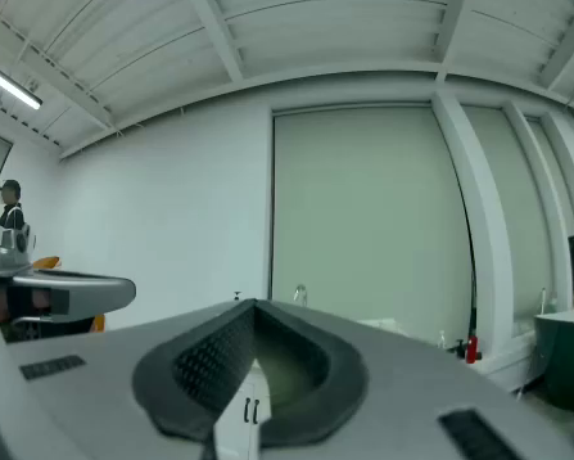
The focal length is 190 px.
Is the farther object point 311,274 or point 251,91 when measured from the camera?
point 251,91

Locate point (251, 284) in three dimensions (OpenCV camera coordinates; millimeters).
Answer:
(-219, 343, 1182)

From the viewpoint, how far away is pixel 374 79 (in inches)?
53.51

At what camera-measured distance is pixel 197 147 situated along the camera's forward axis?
1.49 m

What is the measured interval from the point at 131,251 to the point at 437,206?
2546 millimetres

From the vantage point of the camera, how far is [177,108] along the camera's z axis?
166.1 centimetres

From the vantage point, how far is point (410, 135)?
1.43 meters

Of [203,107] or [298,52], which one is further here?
[203,107]

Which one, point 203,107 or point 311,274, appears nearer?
point 311,274

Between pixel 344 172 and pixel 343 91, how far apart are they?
0.74 meters

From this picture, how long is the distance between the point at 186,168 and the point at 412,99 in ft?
7.13

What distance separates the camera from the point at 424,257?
1250 mm

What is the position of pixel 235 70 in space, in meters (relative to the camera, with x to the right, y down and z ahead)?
(-0.394, -1.301, 1.233)

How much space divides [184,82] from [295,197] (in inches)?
61.72

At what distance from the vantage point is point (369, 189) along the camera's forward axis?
4.546 feet

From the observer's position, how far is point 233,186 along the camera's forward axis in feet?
4.40

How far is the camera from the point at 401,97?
142.9 centimetres

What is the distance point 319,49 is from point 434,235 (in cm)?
174.1

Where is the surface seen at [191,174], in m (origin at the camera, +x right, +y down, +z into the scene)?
(-0.782, -0.454, 1.435)

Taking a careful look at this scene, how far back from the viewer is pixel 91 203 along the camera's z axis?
165.5 cm

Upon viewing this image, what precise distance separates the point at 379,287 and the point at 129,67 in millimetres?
2813
